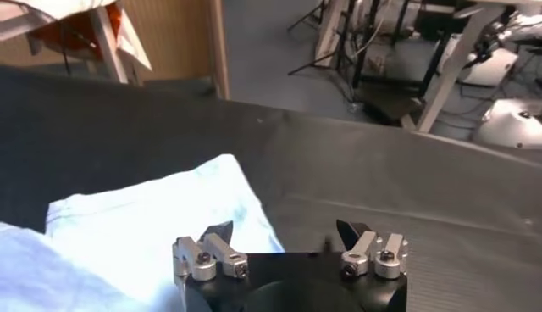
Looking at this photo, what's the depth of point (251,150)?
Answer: About 30.3 cm.
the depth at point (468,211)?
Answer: About 25.7 cm.
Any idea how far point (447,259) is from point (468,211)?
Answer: About 6.3 cm.
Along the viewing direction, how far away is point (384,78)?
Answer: About 206.9 cm.
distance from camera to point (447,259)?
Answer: About 22.2 cm.
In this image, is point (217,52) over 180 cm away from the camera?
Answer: No.
